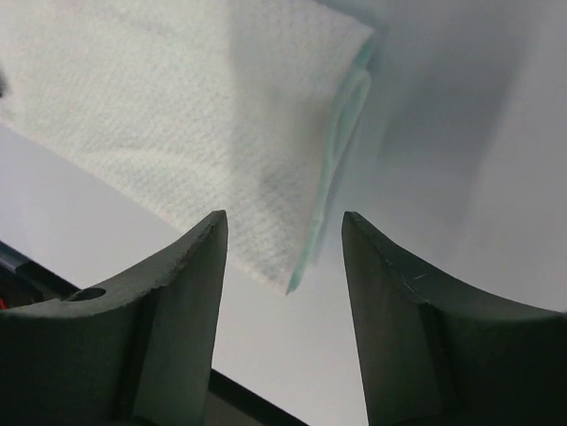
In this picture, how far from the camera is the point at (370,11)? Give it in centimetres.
About 13.7 cm.
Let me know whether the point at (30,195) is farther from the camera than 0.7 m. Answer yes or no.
No.
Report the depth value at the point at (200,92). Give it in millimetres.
About 183 mm.
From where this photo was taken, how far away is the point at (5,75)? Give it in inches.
About 10.0 in.
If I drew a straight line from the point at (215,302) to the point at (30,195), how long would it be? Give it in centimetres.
About 25.0 cm.
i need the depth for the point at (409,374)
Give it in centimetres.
About 7.2 cm.
